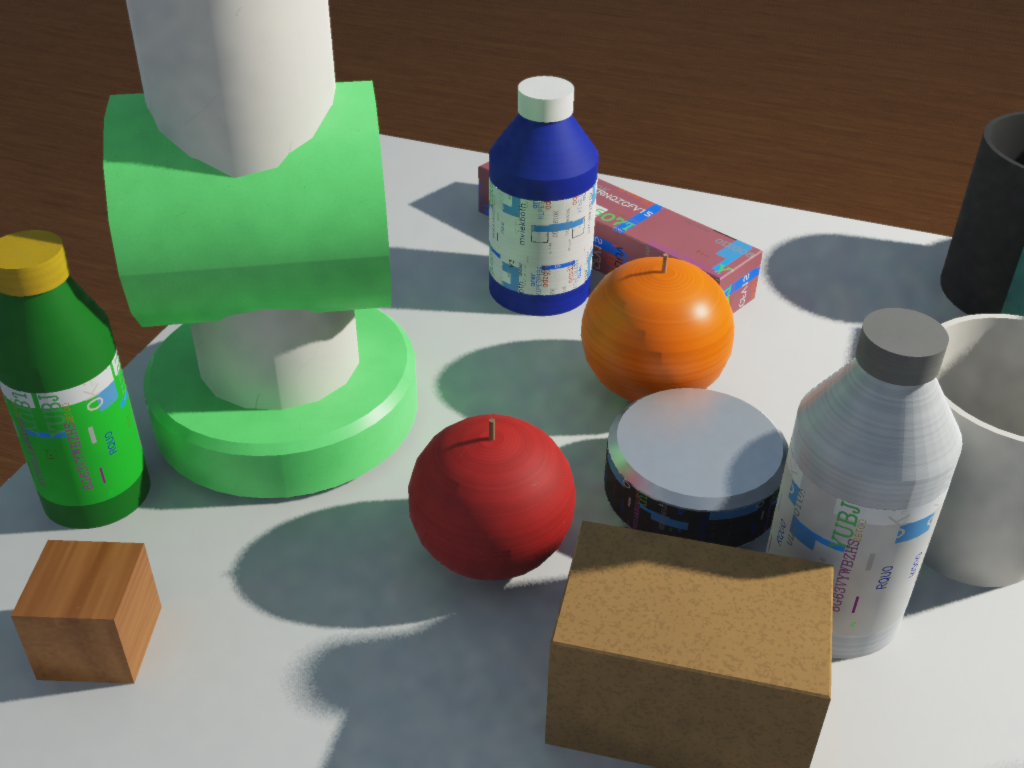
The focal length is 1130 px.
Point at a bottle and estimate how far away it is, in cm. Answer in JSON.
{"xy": [870, 475], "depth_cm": 40.8}
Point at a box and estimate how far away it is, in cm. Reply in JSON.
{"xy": [689, 653], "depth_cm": 39.5}
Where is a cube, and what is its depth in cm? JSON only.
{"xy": [88, 611], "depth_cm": 43.4}
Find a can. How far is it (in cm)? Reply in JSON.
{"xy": [695, 466], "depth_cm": 51.0}
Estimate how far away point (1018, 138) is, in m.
0.67
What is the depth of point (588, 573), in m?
0.42
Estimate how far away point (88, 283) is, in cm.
200.3
